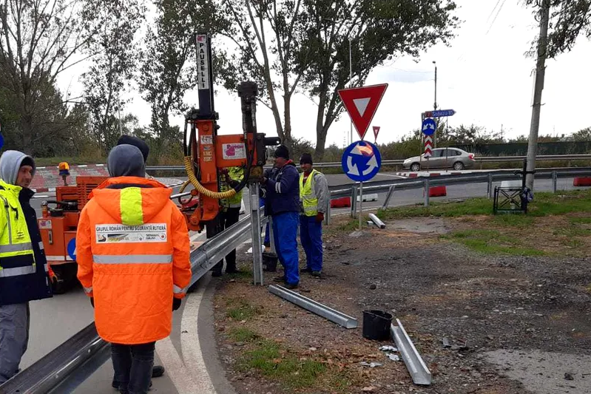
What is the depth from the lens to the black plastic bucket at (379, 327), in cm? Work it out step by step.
Edge pixels: (377, 310), (377, 341)
Actual span across the view ≈ 27.8 cm
Span in pixels = 341 - 310 = 31 px
Focal length ≈ 570 px
Depth = focal length · actual span / span in pixels = 570 · 27.8 / 31 = 511.2 cm
